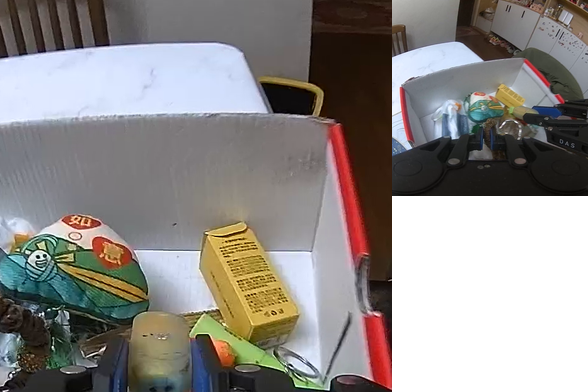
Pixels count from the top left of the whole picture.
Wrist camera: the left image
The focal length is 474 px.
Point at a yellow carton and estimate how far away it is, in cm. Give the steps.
Position in the image: (248, 281)
Endpoints: (214, 301), (276, 269)
Apparent size = sqrt((276 - 214)^2 + (301 - 269)^2) = 70 px
Real size: about 4.2 cm
Depth = focal length * real size / apparent size = 474 * 4.2 / 70 = 28.4 cm
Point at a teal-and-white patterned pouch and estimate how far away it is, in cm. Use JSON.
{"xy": [72, 277], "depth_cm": 24.0}
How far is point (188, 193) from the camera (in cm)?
29.2
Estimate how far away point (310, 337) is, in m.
0.27
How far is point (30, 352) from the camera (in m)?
0.20
